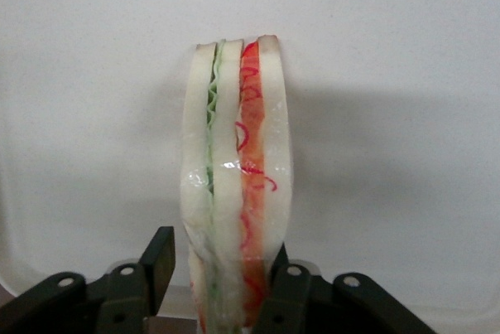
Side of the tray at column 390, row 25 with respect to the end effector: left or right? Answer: That's right.
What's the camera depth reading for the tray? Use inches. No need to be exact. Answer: It's 7in away.
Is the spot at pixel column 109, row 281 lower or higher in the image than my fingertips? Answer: In the image, the spot at pixel column 109, row 281 appears lower than the fingertips.
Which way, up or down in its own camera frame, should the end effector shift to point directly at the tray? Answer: In the picture, up.
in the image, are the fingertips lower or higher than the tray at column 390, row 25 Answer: In the image, the fingertips appear lower than the tray at column 390, row 25.
